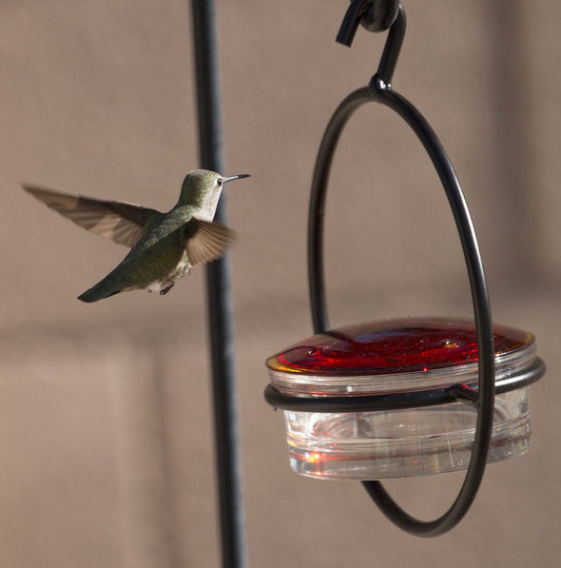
Q1. Depth reading at the glass hummingbird feeder at (401, 398)? I need it in meters.
A1. 0.428 m

Q2. Can you measure the glass hummingbird feeder at (401, 398) to the clear glass base at (402, 439)? I need it in meters.
A2. 0.042 m

Q3. How far is pixel (278, 375) away from the red glass top at (394, 346)? I need it in meters.
A3. 0.049 m

Q4. What's the depth of the red glass top in this frame? I need it in meters.
A4. 0.461 m

Q5. How far away does the curved metal hanger sit from the point where this was shot? I need it in meters.
A5. 0.409 m

